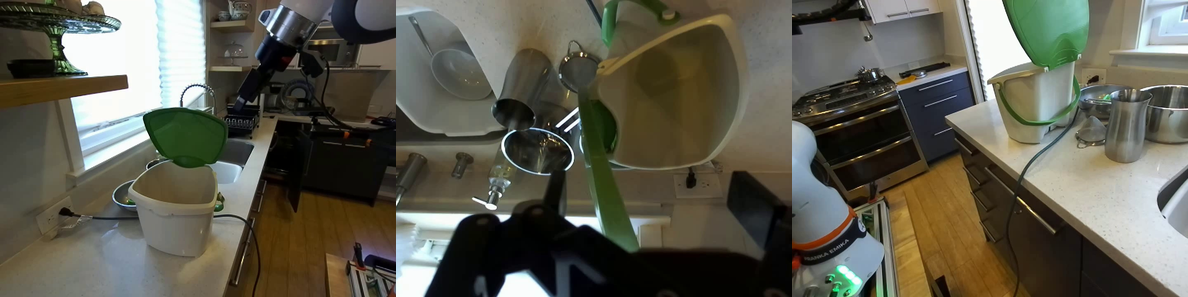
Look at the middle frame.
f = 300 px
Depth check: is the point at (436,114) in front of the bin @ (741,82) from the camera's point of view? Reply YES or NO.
NO
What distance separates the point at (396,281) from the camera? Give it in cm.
84.0
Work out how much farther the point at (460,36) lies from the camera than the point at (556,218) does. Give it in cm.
70.8
